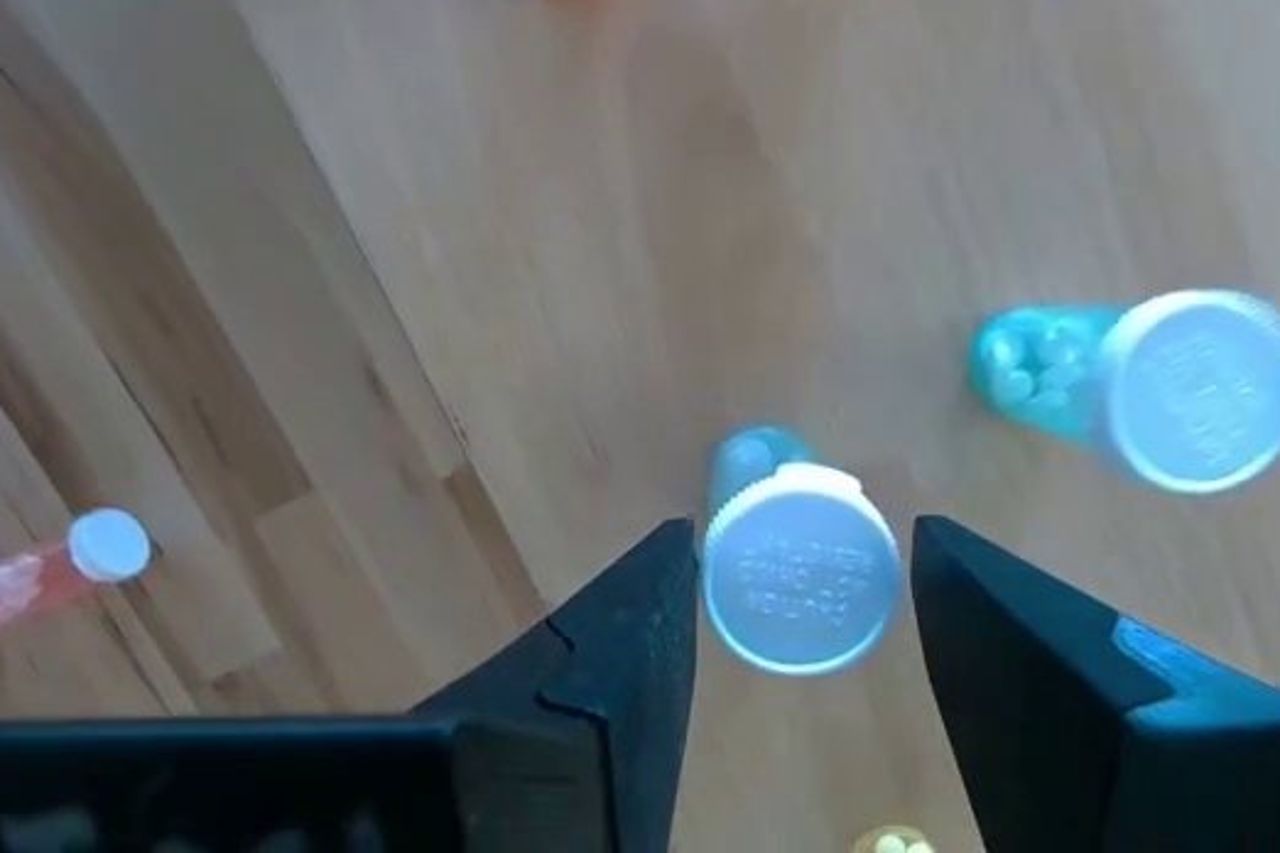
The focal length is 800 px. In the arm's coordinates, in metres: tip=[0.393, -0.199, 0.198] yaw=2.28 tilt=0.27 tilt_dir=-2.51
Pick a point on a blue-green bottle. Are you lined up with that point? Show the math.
Blue-green bottle: at (795, 567)
Where the gripper would land: (818, 548)
Gap right in the picture ≈ -0.003 m
Gap up in the picture ≈ -0.001 m
Picture right, in the arm's axes = (cos(yaw), sin(yaw)) = (cos(2.28), sin(2.28)) = (-0.651, 0.759)
Picture up, in the arm's axes = (-sin(yaw), cos(yaw)) = (-0.759, -0.651)
Move = gap right × picture right + gap up × picture up = -0.003 × (-0.651, 0.759) + (-0.001) × (-0.759, -0.651) = (0.003, -0.002) m
Goal = tip + move = (0.393, -0.199) + (0.003, -0.002) = (0.396, -0.201) m
Distance to move = √(0.003² + (-0.002)²) = 0.004 m
Lined up (within 0.02 m)? 0.004 < 0.02, so yes
